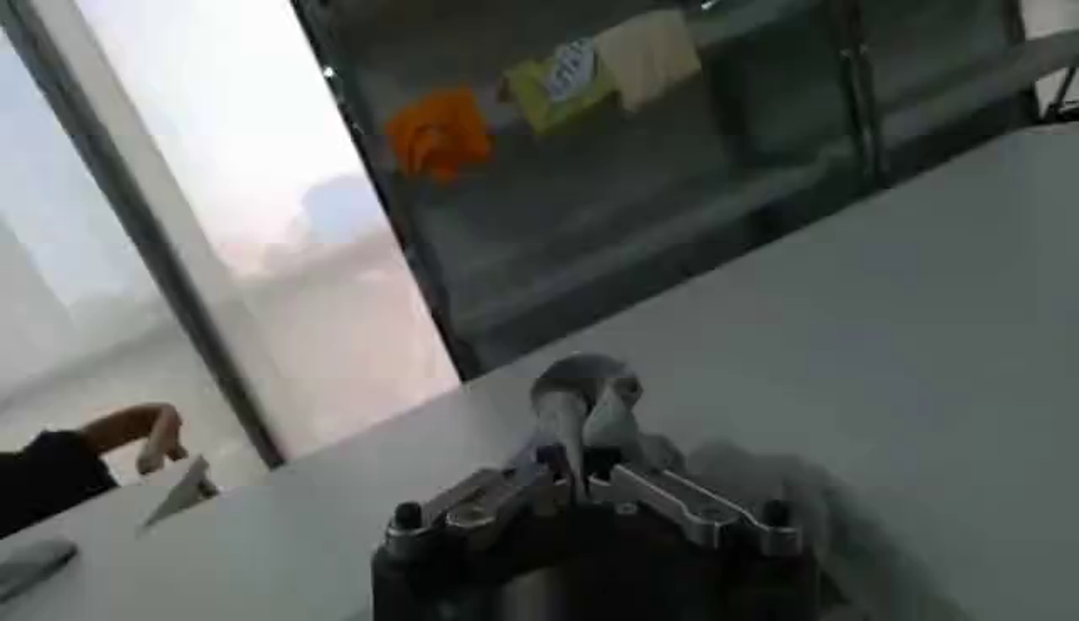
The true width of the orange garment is 176 mm.
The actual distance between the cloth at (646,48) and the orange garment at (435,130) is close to 452 mm.
